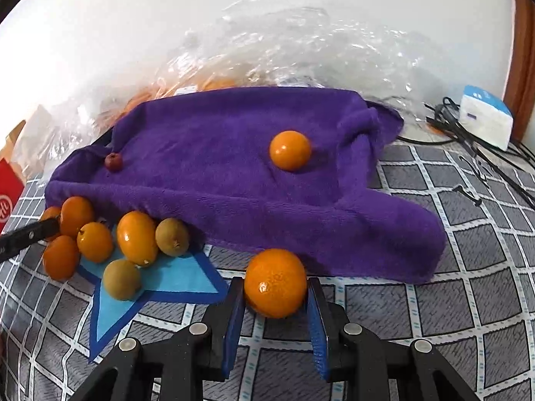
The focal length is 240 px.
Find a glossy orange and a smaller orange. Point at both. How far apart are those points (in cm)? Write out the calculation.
Glossy orange: pixel (275, 277), depth ≈ 10.5 cm
Smaller orange: pixel (290, 147), depth ≈ 17.6 cm
Gap in the image plane ≈ 8.4 cm
Depth gap = 17.6 − 10.5 = 7.1 cm
Straight-line distance = √(gap in the image plane² + depth gap²) = √(8.4² + 7.1²) = 11.0 cm
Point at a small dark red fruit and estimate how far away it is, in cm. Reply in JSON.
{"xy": [114, 163], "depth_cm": 22.1}
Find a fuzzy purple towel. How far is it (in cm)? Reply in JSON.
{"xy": [197, 163], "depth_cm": 21.6}
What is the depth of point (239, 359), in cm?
10.5
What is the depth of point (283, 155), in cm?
17.9
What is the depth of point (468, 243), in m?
0.125
